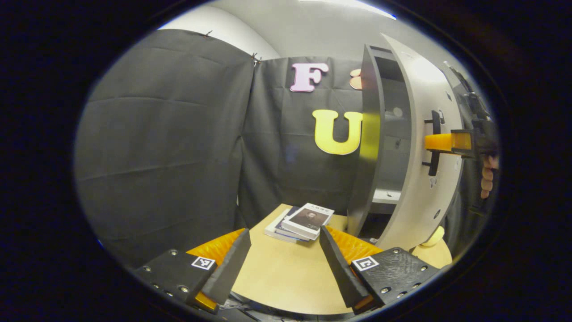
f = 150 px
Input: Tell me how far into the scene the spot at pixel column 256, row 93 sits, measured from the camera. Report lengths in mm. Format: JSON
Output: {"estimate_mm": 972}
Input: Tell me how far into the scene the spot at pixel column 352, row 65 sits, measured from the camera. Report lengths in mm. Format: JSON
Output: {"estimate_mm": 782}
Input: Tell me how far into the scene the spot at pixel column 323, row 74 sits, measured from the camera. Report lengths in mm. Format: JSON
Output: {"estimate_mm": 858}
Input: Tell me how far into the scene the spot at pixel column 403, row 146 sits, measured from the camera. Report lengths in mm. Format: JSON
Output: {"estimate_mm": 512}
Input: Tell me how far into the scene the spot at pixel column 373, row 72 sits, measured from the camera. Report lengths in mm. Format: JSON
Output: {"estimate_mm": 293}
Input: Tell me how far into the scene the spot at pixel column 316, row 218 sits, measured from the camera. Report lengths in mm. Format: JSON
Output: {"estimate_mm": 603}
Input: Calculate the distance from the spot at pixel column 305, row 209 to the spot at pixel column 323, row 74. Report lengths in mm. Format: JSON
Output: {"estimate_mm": 1070}
